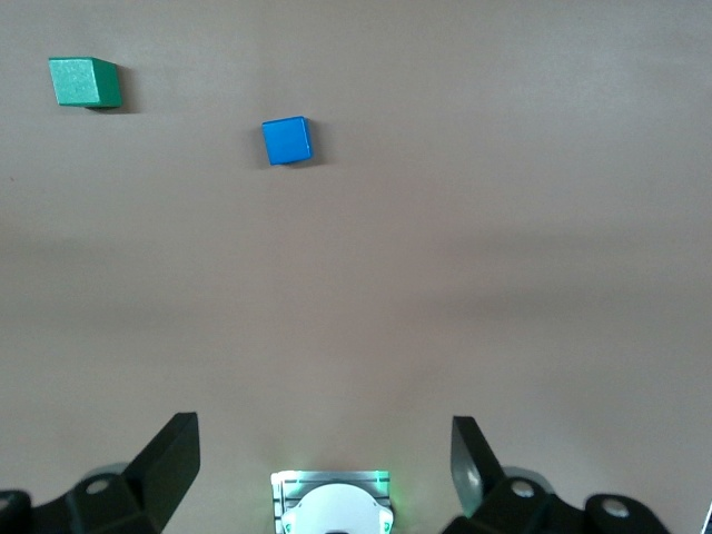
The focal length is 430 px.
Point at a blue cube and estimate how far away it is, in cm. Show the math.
Location: (286, 140)
Edges: (284, 118), (291, 163)
Span in the image = √((291 − 284)² + (163 − 118)²) = 46 px
Real span ≈ 5.2 cm
Distance from the camera = focal length × real span ÷ span in the image = 430 × 5.2 ÷ 46 = 48.6 cm
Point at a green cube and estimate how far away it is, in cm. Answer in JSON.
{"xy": [85, 83], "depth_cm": 48.0}
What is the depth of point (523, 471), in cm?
71.4
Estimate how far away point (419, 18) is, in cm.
51.1
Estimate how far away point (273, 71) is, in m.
0.525
